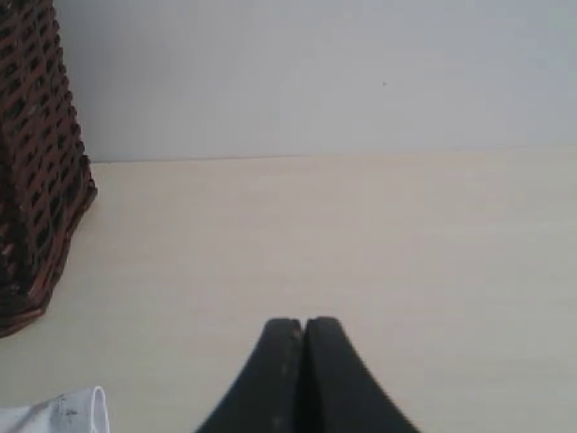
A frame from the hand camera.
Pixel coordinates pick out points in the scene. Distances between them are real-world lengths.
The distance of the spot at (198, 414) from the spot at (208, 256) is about 0.161 metres.
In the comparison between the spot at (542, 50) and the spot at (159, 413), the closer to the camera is the spot at (159, 413).
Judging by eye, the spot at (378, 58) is 0.587 metres from the camera.
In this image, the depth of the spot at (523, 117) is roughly 0.624 metres.
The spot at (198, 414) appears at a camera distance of 0.378 metres.
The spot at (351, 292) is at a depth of 0.467 metres.
